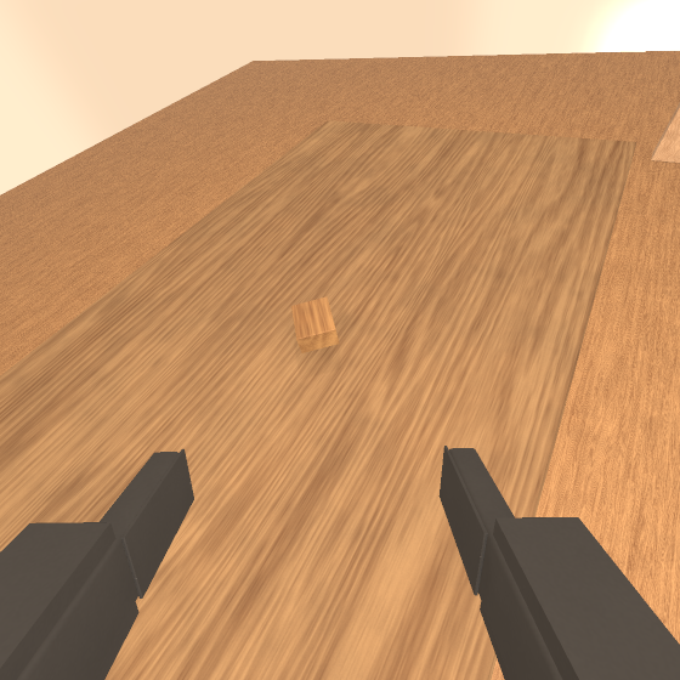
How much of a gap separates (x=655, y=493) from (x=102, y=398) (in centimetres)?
140.2

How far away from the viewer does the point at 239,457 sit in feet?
0.909

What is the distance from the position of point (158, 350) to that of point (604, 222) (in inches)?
19.96

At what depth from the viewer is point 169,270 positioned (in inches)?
17.89

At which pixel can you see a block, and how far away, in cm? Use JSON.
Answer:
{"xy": [313, 324], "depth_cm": 32.3}

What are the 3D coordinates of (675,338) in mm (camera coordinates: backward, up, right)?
(-1306, 7, 1279)

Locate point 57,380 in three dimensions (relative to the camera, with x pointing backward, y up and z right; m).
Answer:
(-0.362, -0.043, -0.298)

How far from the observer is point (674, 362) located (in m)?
1.248

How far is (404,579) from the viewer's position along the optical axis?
211 mm

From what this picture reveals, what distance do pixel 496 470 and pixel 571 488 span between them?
1.073 metres

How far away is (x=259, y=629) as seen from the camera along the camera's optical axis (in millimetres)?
207

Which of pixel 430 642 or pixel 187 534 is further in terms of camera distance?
pixel 187 534

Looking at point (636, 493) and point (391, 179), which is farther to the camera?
point (636, 493)

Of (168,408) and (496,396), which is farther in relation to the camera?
(168,408)

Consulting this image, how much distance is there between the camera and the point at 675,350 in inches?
50.22

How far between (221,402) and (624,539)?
1.216 m

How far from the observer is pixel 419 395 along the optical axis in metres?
0.286

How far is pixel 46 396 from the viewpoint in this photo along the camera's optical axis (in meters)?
0.350
